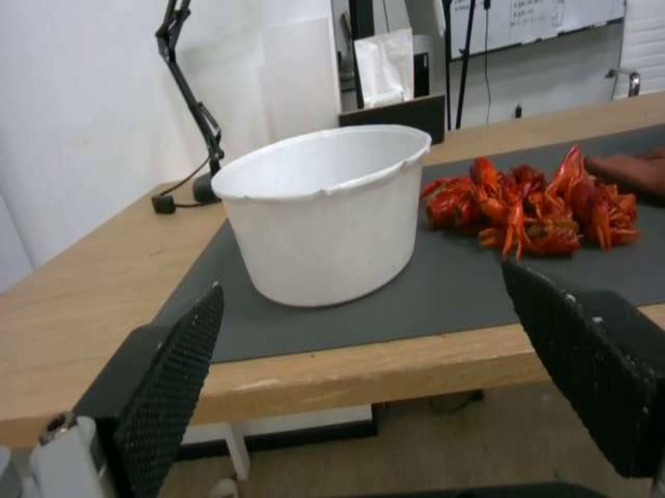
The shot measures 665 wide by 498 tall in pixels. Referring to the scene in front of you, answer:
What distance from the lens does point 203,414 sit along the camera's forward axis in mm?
260

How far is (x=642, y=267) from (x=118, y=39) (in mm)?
983

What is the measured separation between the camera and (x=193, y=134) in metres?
0.851

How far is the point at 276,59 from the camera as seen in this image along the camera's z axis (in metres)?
0.779

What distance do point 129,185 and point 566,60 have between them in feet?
9.500

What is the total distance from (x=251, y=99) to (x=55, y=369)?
628 millimetres

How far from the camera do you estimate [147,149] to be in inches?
33.86

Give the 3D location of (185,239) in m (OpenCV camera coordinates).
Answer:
(-0.221, -0.012, 0.526)

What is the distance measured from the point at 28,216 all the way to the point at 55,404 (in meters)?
0.873

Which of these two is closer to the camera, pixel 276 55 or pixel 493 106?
pixel 276 55

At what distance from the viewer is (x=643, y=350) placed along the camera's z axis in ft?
0.220

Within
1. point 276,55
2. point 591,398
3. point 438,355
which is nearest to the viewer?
point 591,398

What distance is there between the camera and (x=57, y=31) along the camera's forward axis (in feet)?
2.548

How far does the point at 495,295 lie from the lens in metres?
0.291

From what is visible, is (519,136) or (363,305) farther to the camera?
(519,136)

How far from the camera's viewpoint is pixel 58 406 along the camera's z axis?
0.275 meters

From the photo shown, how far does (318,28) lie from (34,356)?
2.208 feet

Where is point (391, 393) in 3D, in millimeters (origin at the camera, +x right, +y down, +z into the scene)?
(45, 77, 243)

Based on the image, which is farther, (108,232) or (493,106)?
(493,106)

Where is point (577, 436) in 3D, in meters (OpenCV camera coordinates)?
(0.754, 0.424, 1.017)

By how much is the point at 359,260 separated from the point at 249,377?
4.70 inches

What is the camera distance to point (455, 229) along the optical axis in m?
0.393

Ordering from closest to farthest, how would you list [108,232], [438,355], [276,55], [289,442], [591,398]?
[591,398]
[438,355]
[108,232]
[276,55]
[289,442]
